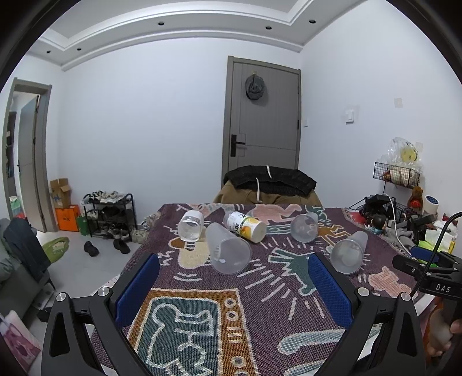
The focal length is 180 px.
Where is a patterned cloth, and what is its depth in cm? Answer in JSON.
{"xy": [260, 320], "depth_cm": 23.5}
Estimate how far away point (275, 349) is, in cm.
18.1
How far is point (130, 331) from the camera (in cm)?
17.8
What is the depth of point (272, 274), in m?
0.351
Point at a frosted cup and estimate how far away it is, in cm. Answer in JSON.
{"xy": [230, 252], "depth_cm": 33.7}
